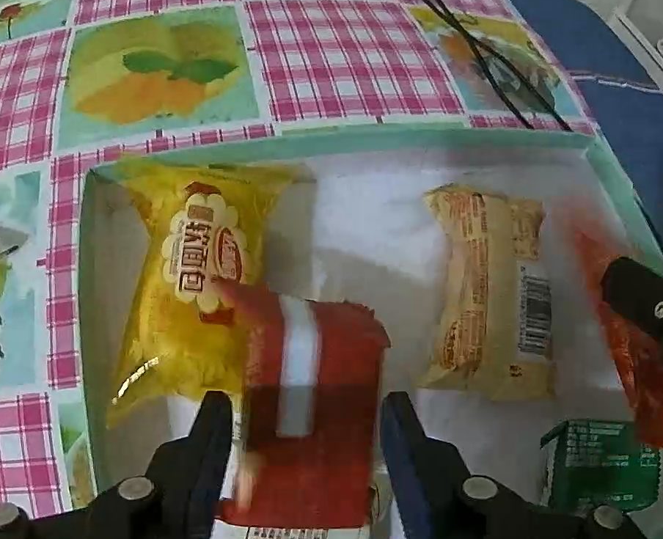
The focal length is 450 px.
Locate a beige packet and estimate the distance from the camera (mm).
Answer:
(489, 299), 167 mm

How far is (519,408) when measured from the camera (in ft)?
0.623

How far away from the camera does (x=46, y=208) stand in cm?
19.3

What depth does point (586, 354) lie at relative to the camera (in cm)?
20.9

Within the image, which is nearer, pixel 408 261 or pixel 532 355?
pixel 532 355

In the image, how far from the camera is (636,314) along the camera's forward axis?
121 millimetres

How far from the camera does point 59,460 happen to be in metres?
0.147

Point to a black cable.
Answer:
(452, 20)

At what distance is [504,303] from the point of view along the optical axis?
0.168 m

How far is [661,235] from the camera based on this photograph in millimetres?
268

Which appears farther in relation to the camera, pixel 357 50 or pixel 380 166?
pixel 357 50

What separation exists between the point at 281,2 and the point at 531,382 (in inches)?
11.44

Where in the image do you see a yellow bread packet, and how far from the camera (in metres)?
(203, 299), 0.140 metres

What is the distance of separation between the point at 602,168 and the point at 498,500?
25.1 centimetres

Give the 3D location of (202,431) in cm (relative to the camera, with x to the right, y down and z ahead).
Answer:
(-2.8, 3.6, 9.2)

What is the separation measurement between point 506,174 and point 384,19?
0.152 metres

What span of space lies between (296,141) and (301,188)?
25 mm

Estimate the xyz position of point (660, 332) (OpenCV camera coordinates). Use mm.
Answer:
(100, 18, 109)

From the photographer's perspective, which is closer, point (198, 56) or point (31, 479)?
point (31, 479)

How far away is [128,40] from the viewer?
9.66 inches

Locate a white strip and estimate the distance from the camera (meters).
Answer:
(298, 372), 0.106 meters
